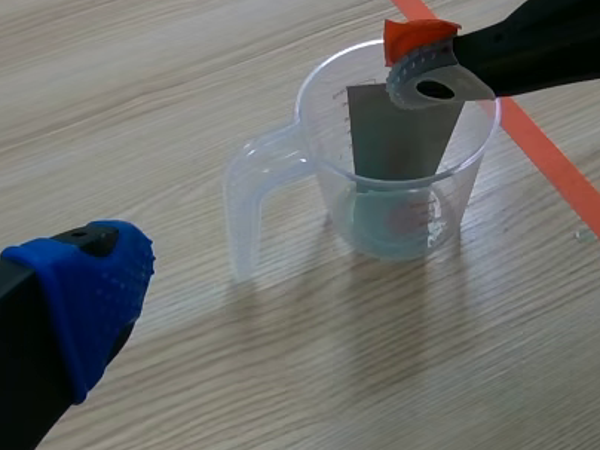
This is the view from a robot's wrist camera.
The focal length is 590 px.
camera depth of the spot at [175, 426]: 0.286 m
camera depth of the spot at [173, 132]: 0.390 m
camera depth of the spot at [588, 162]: 0.338 m
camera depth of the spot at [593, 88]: 0.370 m
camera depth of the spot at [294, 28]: 0.435 m
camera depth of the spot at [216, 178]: 0.366 m
